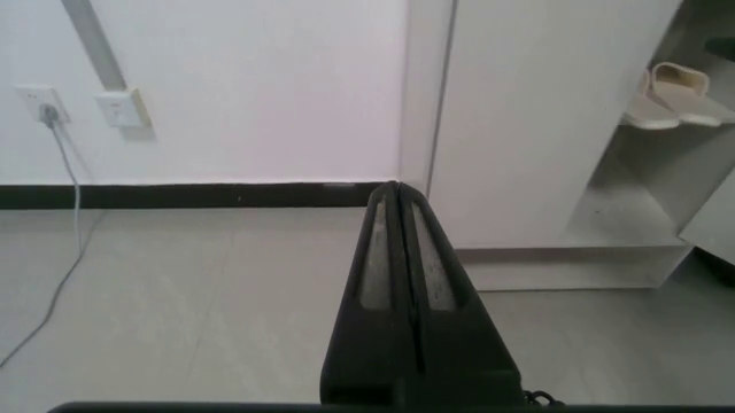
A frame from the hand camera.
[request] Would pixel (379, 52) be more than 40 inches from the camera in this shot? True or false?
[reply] false
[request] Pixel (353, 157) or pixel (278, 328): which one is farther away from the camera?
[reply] pixel (353, 157)
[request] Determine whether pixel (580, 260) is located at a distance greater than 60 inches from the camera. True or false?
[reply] false
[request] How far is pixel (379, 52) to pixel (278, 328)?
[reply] 18.7 inches
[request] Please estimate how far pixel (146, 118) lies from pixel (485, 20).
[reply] 23.2 inches
